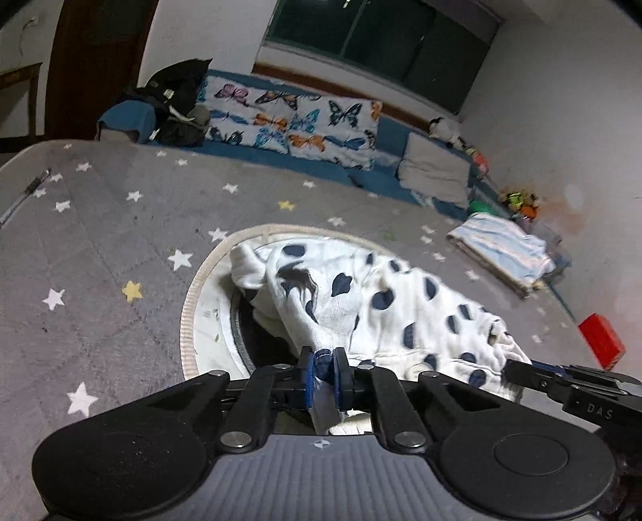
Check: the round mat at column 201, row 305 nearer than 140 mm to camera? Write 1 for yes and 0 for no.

0

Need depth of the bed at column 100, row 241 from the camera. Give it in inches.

That's 9.4 in.

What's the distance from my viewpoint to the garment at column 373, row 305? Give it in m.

The depth is 0.231 m.

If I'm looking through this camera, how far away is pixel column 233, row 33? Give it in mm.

I'd estimate 1305 mm.

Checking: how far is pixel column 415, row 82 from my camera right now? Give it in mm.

It's roughly 2225 mm from the lens.

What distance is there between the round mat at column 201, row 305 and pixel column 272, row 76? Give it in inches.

They're about 84.3 in apart.

